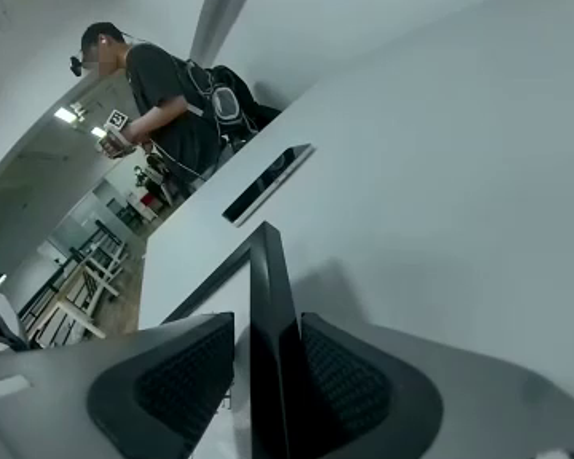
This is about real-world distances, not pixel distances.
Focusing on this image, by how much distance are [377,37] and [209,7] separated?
3.500 ft

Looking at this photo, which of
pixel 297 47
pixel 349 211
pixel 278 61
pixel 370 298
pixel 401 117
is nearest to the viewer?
pixel 370 298

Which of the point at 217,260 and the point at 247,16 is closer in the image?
the point at 217,260

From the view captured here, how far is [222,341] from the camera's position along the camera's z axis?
0.325 ft

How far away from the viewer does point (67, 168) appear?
398.0 centimetres

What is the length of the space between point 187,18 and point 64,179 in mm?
5119

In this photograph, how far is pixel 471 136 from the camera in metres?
0.160

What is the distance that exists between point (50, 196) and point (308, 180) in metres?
6.421

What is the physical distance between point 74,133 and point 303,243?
6.277 meters

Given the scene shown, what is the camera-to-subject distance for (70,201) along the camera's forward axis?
4.189m

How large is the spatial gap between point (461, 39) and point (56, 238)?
6422mm

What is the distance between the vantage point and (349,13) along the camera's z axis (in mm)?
720

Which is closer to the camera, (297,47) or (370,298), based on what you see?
(370,298)

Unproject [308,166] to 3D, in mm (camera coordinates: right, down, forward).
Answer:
(30, -87, 323)

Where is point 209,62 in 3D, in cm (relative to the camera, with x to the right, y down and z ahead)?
(-69.9, -151.2, 180.2)

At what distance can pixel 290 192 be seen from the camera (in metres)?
0.301

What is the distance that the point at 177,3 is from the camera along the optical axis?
110.9 cm

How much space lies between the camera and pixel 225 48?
4.848ft

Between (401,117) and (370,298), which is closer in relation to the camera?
(370,298)

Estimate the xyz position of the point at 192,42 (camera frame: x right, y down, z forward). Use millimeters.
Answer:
(-723, -1428, 1423)

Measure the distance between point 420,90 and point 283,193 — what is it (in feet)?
0.770

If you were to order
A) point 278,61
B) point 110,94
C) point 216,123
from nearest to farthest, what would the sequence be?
1. point 216,123
2. point 278,61
3. point 110,94

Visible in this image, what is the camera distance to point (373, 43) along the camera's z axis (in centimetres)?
77.6
